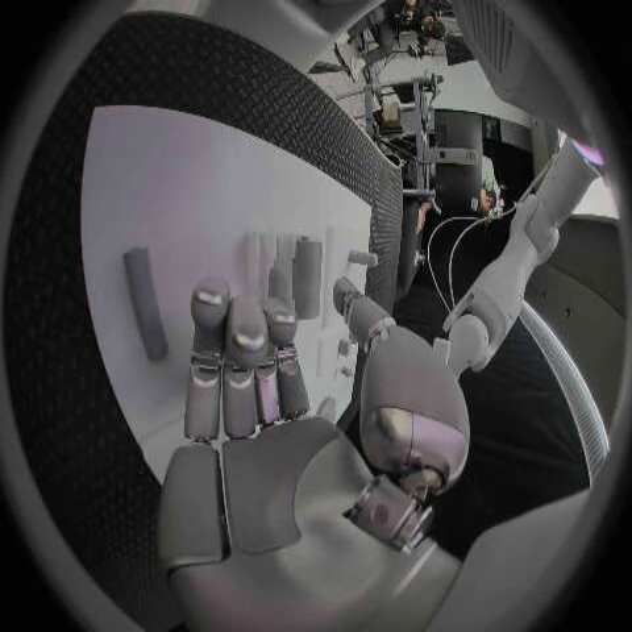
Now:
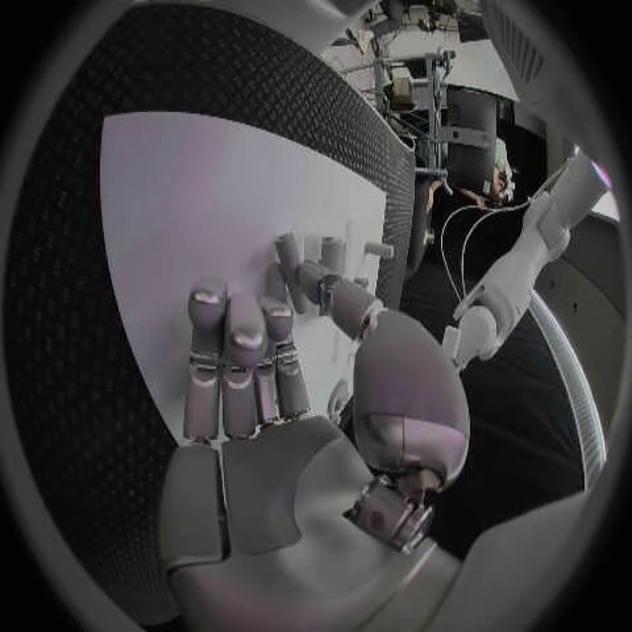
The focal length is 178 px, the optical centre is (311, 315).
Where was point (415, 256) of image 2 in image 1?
[406, 276]
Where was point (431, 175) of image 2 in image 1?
[419, 196]
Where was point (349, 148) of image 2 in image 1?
[334, 159]
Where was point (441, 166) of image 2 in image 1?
[429, 186]
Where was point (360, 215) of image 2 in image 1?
[345, 225]
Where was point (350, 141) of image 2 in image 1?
[336, 153]
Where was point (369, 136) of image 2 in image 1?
[354, 150]
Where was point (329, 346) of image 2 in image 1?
[315, 356]
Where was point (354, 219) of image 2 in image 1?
[340, 228]
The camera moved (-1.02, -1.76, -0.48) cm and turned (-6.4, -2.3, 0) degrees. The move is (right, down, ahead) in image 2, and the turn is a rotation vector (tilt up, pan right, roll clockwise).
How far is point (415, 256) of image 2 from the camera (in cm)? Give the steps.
In image 1: (406, 276)
Lens distortion: too large to triangulate
Estimated depth ~ 127.7 cm
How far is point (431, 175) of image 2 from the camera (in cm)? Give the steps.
In image 1: (419, 196)
Lens distortion: too large to triangulate
Estimated depth ~ 86.7 cm
